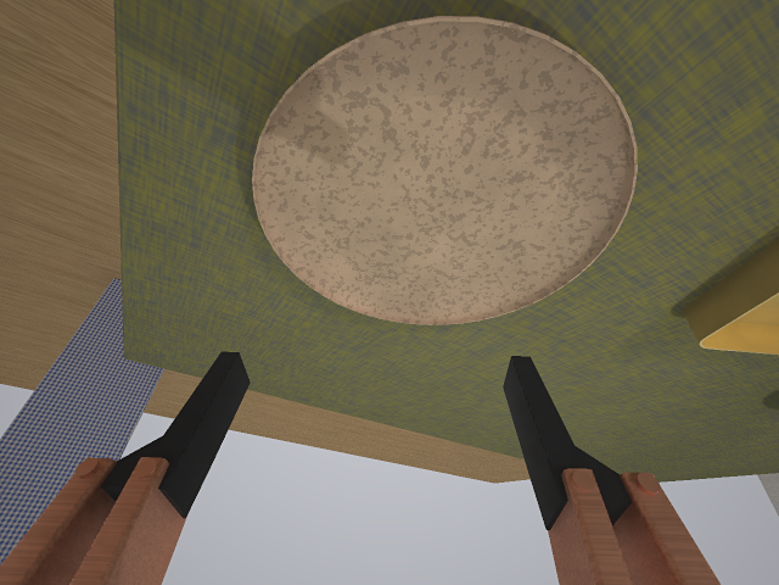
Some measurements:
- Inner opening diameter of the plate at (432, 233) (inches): 7.8
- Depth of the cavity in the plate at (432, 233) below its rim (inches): 0.5
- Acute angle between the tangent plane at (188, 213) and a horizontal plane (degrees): 0
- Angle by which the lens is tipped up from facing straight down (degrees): 53
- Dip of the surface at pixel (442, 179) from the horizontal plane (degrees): 0
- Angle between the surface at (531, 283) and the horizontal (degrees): 20
